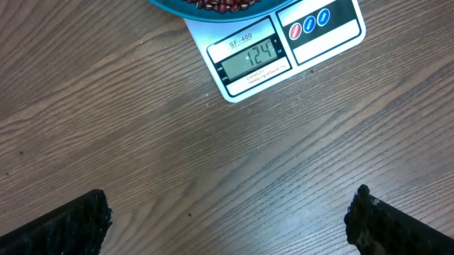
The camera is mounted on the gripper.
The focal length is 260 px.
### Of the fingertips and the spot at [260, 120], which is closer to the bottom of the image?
The fingertips are nearer the bottom of the image than the spot at [260, 120].

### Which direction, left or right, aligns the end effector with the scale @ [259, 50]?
Right, I think.

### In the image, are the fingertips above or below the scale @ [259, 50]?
The fingertips appear below the scale @ [259, 50] in the image.

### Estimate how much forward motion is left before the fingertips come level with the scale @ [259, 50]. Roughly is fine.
Looks like 7 inches.

